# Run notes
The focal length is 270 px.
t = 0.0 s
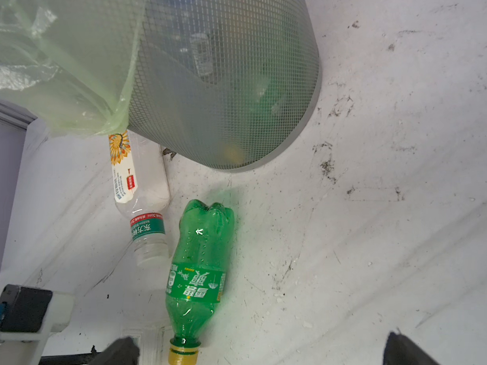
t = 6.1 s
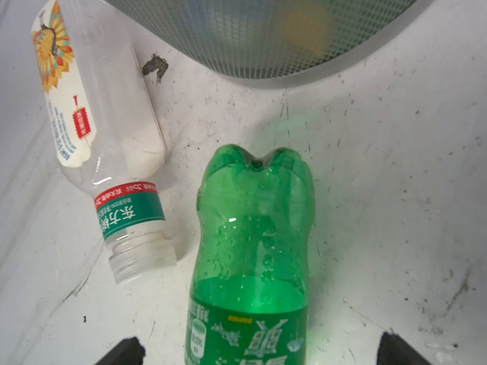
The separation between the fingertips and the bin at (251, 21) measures 121mm.
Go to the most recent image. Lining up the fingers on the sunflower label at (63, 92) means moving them 130mm to the left and 68mm up.
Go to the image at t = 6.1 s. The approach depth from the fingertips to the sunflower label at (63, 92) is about 123mm.
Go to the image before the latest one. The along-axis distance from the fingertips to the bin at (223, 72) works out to 162mm.
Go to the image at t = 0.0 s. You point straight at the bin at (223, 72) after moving 29mm to the left and 78mm up.
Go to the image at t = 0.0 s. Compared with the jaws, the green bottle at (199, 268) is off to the left.
